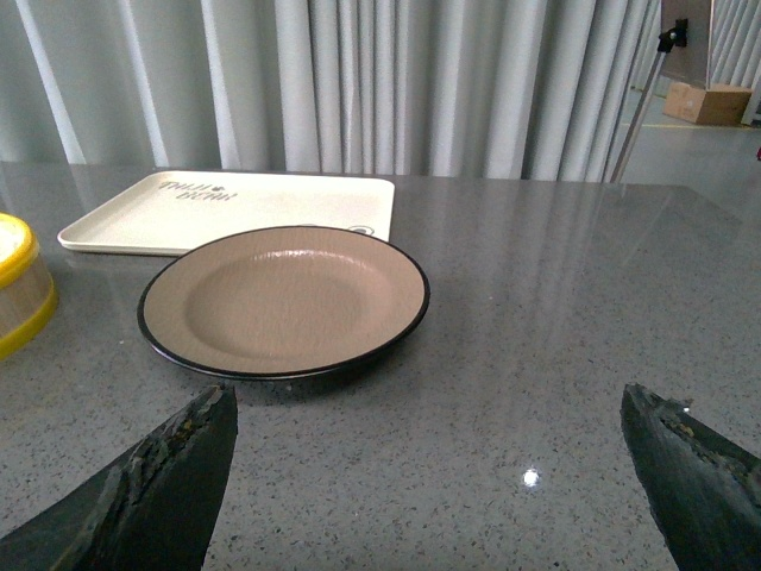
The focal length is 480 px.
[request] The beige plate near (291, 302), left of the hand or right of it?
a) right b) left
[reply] b) left
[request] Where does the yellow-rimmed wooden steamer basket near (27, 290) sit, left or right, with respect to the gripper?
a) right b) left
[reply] b) left
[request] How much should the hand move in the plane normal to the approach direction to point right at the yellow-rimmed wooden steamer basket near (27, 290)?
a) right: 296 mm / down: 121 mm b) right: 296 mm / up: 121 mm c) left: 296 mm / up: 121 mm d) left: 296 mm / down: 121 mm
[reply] d) left: 296 mm / down: 121 mm
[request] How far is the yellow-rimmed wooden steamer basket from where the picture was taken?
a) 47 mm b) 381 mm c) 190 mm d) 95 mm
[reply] b) 381 mm
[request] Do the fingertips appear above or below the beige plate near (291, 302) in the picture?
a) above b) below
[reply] b) below
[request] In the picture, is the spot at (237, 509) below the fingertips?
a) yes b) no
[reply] a) yes
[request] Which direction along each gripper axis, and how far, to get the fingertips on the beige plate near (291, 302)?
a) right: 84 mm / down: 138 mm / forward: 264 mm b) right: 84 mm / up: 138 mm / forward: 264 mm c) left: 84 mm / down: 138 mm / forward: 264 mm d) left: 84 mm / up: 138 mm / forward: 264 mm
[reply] c) left: 84 mm / down: 138 mm / forward: 264 mm
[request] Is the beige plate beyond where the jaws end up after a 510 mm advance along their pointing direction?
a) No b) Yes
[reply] a) No
